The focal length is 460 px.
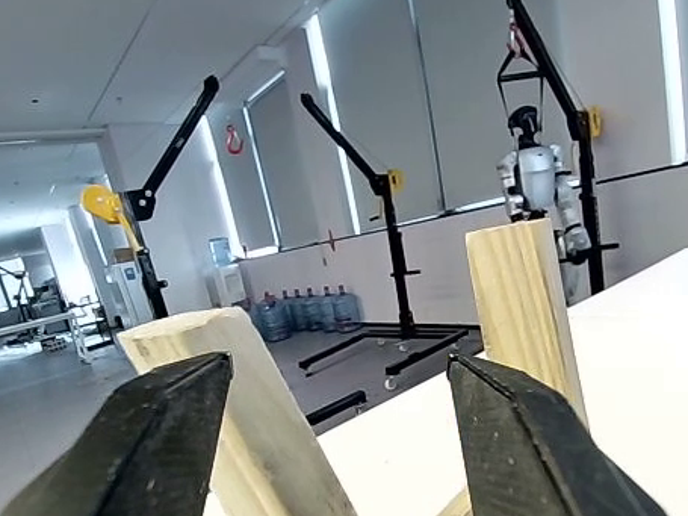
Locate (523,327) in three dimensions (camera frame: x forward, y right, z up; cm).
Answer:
(16.8, 6.7, -2.6)

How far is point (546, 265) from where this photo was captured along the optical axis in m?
0.164

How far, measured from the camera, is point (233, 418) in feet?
0.316

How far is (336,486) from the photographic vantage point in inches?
4.17

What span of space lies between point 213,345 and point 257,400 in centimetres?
1.6

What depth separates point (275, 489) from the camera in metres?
0.097

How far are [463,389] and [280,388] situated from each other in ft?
0.139

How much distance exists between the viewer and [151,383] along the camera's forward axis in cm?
7.5

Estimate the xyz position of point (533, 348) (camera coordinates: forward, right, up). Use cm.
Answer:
(16.5, 7.0, -3.3)

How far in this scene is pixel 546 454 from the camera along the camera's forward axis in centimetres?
5.8

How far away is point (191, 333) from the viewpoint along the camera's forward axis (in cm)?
9.9

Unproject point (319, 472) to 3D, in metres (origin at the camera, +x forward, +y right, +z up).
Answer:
(0.104, -0.006, -0.052)

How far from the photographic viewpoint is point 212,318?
10.2cm

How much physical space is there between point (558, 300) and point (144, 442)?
149mm

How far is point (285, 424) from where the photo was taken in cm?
10.2
